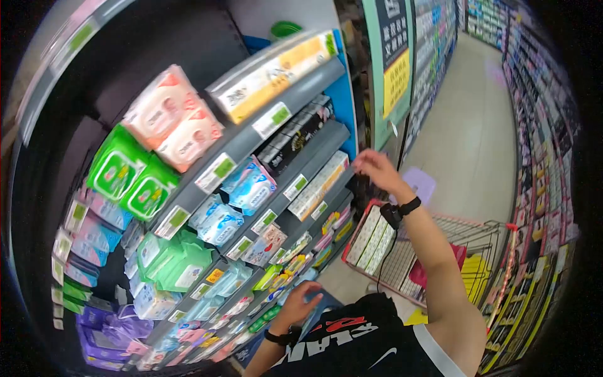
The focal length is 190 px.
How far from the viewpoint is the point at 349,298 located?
3.977 feet

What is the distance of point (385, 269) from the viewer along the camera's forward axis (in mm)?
883

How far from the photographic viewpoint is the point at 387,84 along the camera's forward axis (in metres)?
0.535

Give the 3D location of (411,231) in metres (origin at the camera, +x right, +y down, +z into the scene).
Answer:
(0.287, 0.122, 0.383)

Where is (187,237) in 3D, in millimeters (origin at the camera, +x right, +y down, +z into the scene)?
(-288, 159, 462)

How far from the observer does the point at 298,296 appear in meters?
0.434

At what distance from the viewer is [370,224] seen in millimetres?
858

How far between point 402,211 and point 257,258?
48.0 cm

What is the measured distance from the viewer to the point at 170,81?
0.751 ft

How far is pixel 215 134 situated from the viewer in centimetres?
34.4

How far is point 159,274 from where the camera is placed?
1.301ft

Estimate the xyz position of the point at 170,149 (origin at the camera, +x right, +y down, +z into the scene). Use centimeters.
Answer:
(-21.5, -5.4, 29.1)

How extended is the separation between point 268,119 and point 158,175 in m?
0.237

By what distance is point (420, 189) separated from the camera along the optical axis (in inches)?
39.94

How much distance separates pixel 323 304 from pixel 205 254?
1170mm
